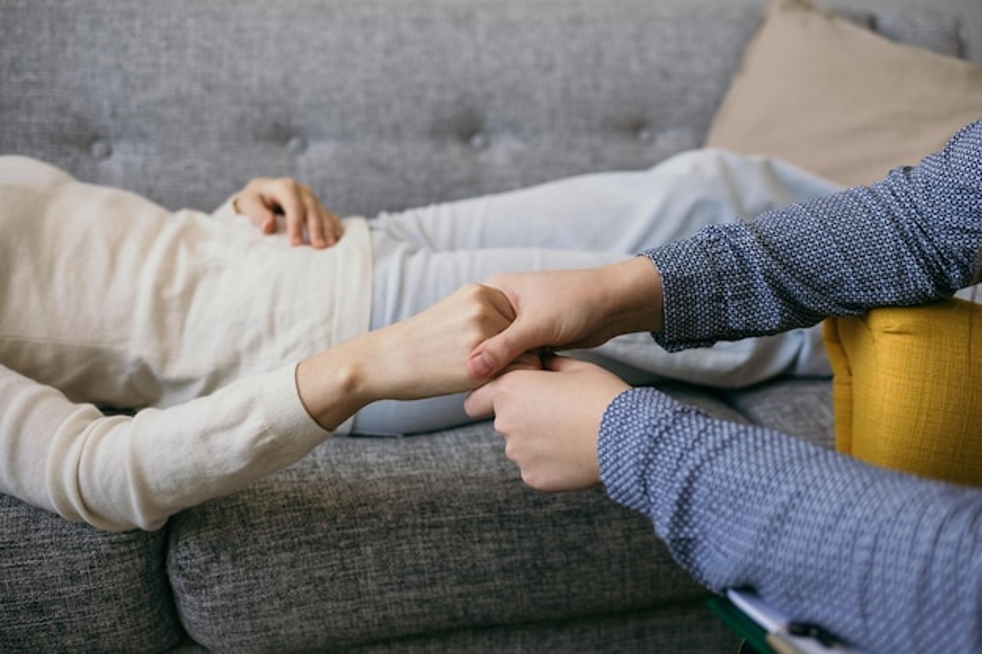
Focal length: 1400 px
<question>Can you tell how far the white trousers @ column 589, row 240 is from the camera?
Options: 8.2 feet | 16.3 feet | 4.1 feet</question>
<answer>4.1 feet</answer>
